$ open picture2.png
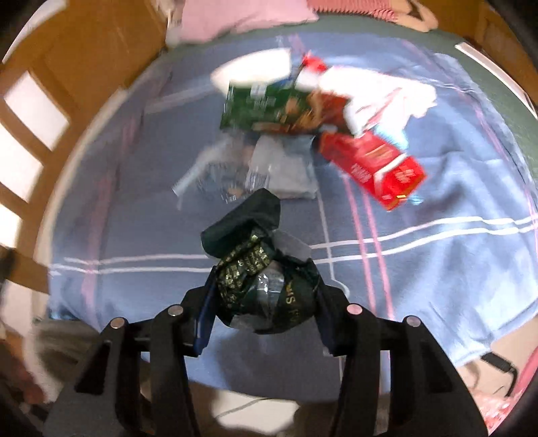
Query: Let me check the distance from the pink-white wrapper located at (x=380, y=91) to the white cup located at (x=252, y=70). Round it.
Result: about 13 cm
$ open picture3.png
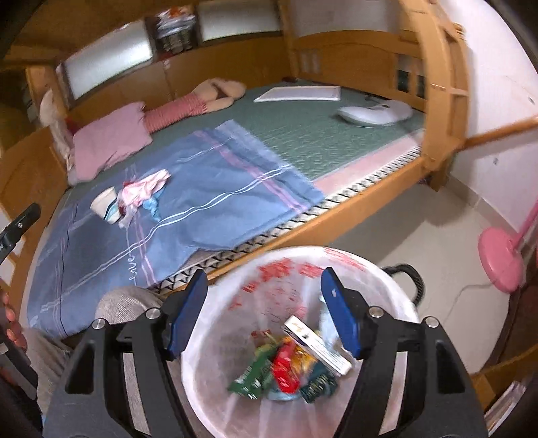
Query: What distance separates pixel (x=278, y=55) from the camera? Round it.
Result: about 142 cm
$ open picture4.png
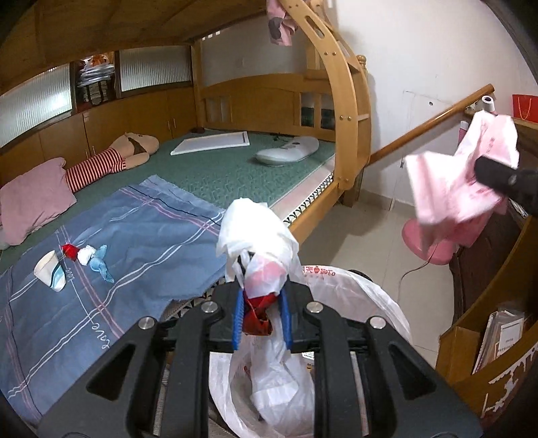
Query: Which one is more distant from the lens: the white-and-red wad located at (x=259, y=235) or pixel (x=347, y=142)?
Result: pixel (x=347, y=142)
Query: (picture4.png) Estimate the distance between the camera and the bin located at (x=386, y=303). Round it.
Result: about 25 cm
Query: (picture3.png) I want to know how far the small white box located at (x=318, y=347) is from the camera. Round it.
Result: about 26 cm
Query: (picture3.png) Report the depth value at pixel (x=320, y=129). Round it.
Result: about 68 cm
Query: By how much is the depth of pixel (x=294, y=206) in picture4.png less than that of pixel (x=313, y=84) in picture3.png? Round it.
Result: 72 cm
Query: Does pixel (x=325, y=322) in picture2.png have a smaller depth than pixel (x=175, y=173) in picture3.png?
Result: yes
